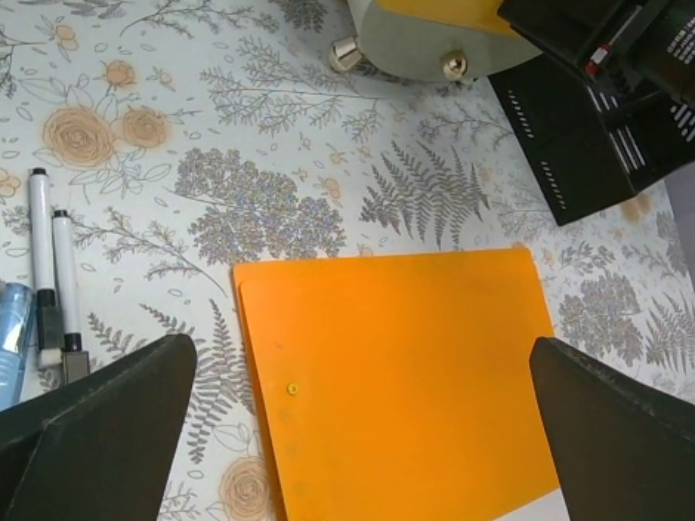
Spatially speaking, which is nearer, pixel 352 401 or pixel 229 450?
pixel 229 450

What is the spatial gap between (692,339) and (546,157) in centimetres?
32.0

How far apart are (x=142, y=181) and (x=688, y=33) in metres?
0.347

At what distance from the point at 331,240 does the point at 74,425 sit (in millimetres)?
350

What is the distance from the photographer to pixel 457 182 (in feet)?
1.756

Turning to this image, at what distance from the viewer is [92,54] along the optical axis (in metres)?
0.377

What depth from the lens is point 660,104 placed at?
2.371 feet

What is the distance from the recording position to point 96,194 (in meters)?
0.352

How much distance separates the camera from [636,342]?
24.60 inches

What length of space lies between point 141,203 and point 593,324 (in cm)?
45.5

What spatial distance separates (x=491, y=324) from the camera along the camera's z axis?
50.0 cm

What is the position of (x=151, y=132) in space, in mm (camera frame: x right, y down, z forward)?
(-127, -83, 384)

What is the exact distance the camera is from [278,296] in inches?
15.42

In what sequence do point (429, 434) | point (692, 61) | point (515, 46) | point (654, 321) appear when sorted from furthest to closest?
point (654, 321) → point (515, 46) → point (429, 434) → point (692, 61)

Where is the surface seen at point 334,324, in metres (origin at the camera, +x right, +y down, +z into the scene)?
(-0.009, 0.046, 0.409)

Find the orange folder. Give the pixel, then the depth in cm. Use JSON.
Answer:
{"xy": [401, 409], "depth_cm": 41.5}

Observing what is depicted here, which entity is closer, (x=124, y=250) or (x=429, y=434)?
(x=124, y=250)

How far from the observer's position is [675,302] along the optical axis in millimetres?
698
